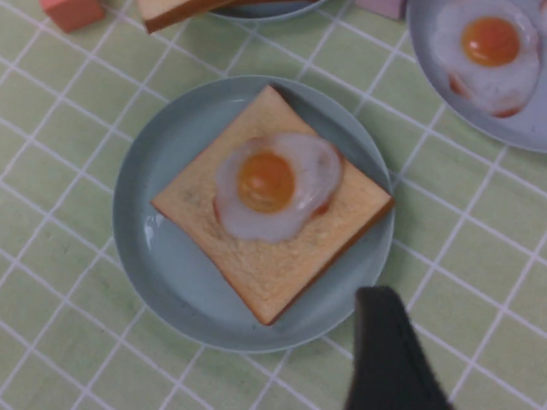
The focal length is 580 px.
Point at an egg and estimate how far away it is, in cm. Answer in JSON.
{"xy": [484, 37], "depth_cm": 39.8}
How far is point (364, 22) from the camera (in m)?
0.423
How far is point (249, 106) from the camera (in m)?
0.395
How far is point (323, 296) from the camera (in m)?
0.379
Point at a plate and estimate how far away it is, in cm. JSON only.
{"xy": [183, 289], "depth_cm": 39.3}
